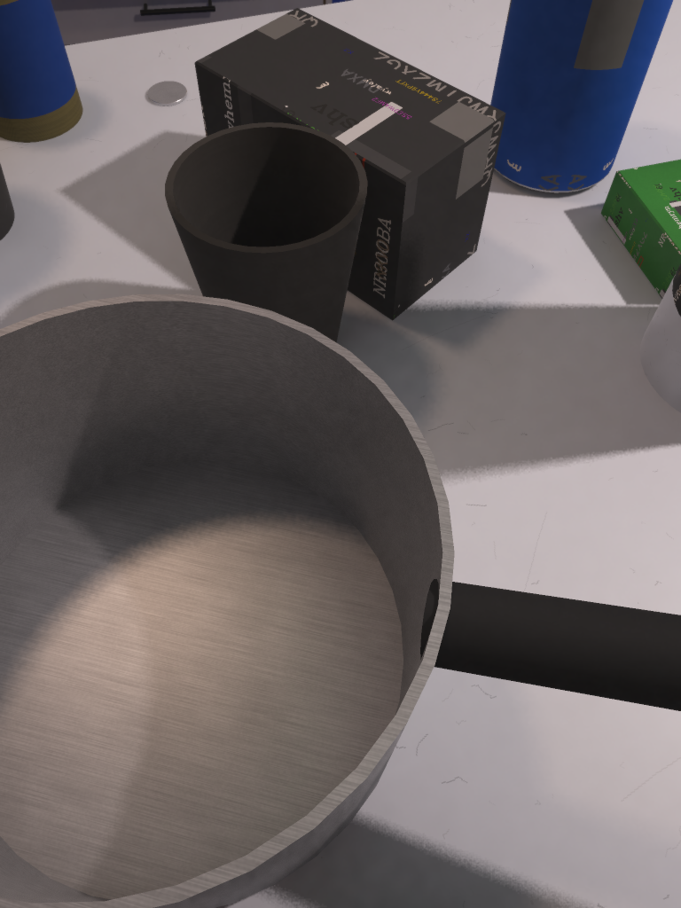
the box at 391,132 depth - 31 cm
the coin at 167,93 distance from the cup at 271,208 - 19 cm
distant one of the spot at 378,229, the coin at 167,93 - The coin at 167,93
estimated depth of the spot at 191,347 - 25 cm
